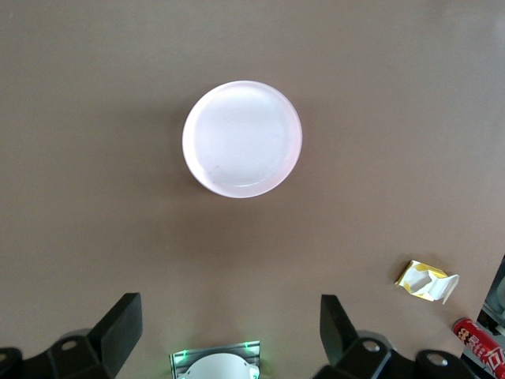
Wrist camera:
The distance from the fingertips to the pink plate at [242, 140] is 0.35 m.
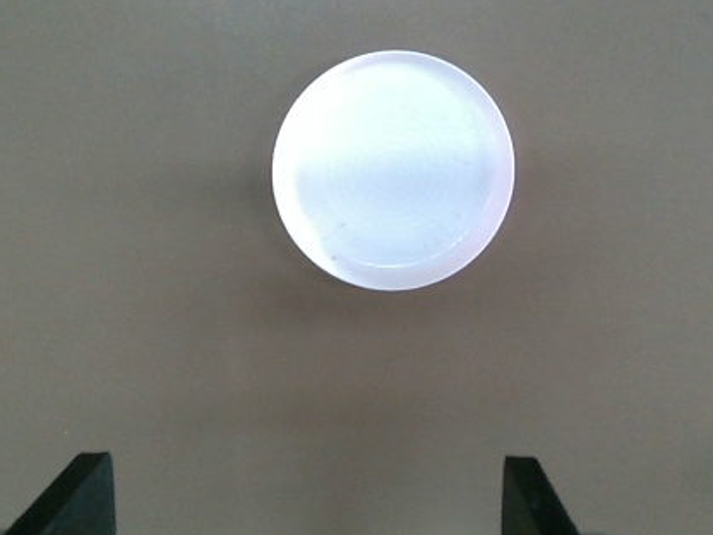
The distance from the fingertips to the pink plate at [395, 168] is 0.37 m.
